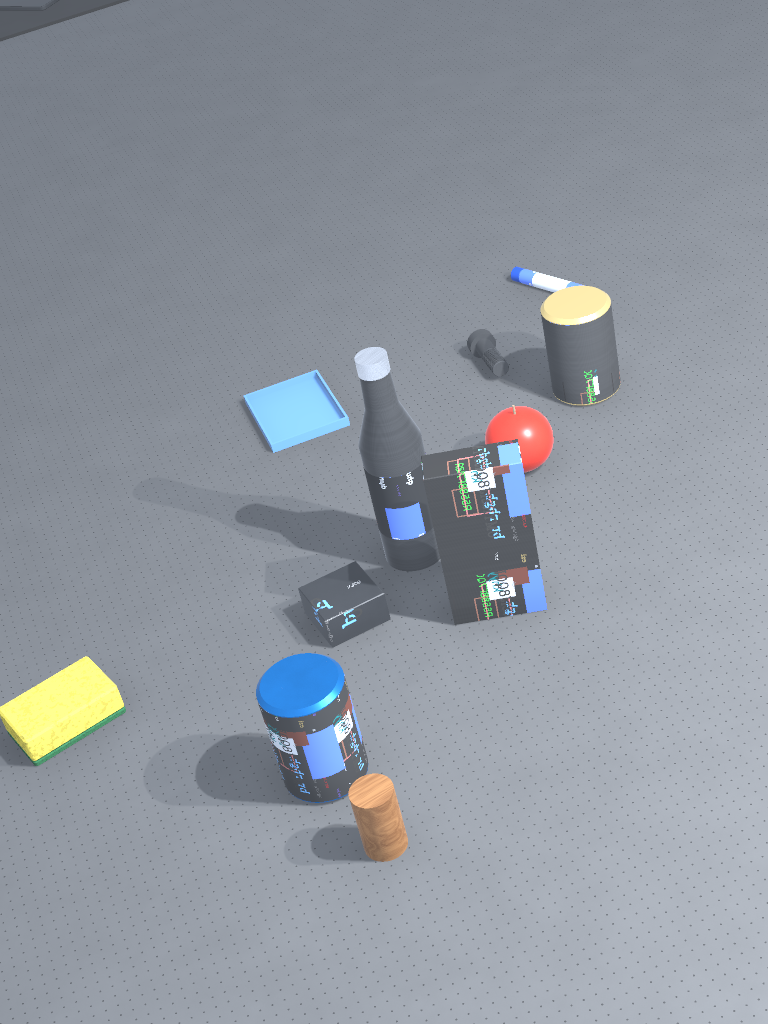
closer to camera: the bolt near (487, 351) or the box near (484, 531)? The box
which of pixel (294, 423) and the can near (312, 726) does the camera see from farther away Pixel (294, 423)
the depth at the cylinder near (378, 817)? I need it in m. About 1.28 m
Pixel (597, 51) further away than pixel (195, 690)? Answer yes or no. Yes
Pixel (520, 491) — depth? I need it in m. About 1.43 m
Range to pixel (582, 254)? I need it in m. About 2.02 m
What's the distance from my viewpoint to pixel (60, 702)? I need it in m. About 1.49 m
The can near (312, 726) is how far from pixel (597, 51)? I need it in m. About 1.51 m
